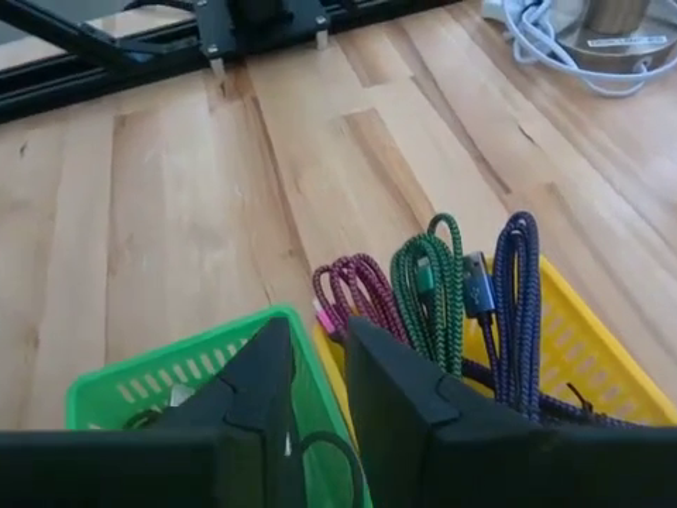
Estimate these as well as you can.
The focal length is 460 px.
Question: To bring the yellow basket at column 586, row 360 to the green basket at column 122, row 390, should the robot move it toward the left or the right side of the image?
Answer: left

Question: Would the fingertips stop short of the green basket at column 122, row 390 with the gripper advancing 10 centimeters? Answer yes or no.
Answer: no

